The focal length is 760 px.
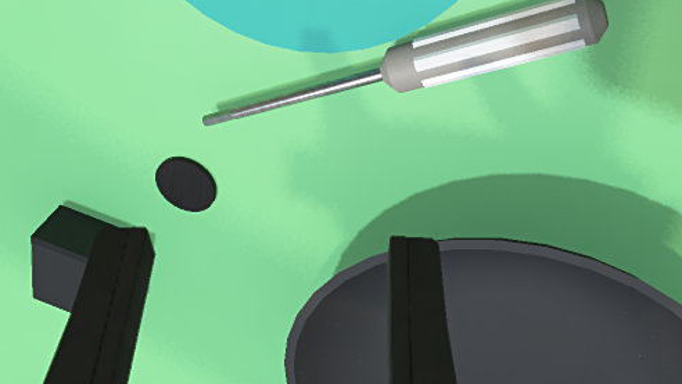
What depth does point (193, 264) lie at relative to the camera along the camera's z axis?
0.255 m

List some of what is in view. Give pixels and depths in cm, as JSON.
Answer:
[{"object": "coin", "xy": [186, 183], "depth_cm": 23.1}, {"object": "bowl", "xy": [520, 343], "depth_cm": 22.9}, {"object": "screwdriver", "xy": [462, 51], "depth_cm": 16.9}, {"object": "block", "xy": [61, 255], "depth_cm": 24.0}]

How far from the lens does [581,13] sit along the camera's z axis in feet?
0.519

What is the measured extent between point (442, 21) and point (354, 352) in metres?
0.113

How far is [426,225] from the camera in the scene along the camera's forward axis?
0.217 metres

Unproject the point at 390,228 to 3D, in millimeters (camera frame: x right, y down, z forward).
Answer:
(14, 10, 222)

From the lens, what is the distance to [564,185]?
0.197 meters

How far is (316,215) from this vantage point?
227 millimetres

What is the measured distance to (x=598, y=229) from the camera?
0.662 ft

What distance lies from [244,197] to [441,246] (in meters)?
0.070

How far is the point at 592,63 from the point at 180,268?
150mm

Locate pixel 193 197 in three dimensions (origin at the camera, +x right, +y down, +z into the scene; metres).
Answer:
(-0.045, 0.002, 0.233)

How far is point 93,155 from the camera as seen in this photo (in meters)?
0.238

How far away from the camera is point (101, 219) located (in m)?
0.254
